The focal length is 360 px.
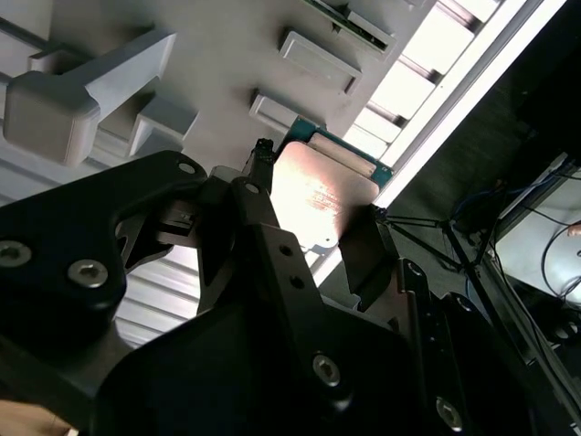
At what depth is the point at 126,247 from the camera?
0.301ft

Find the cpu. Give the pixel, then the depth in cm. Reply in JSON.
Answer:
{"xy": [320, 186], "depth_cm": 14.3}

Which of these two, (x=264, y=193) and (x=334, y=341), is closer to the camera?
(x=334, y=341)

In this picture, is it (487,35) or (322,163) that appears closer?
(322,163)

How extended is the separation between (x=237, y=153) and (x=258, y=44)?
85mm

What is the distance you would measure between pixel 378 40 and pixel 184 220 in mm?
186

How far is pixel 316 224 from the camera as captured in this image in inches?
6.01

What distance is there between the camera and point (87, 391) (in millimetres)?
57

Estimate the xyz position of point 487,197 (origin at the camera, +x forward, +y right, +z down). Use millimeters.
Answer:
(1261, 688, -70)

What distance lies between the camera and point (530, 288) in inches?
59.19

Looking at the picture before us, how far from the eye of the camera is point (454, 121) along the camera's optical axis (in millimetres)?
285

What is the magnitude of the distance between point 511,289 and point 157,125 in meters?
1.289

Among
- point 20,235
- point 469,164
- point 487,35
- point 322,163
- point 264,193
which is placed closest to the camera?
point 20,235

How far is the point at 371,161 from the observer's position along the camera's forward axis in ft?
0.459

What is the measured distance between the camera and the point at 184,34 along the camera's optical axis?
0.244m

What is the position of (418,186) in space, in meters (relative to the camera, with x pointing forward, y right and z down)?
(1.295, 0.458, -0.111)

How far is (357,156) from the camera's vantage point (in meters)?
0.138

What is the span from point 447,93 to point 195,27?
18.9cm
